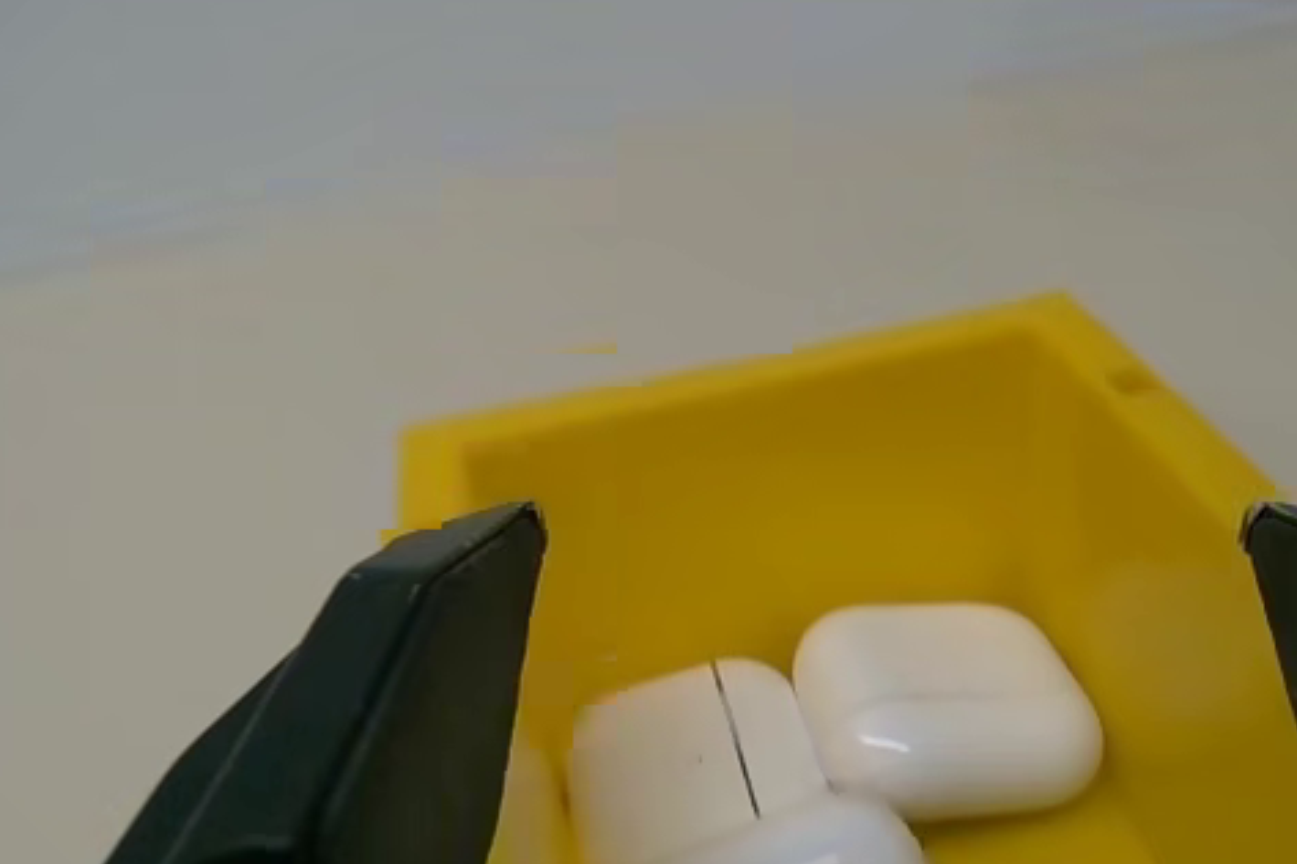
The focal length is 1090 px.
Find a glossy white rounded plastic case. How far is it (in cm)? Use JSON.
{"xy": [947, 711], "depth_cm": 19.7}
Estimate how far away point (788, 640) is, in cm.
22.4
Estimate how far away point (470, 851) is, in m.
0.077
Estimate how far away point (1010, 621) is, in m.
0.216
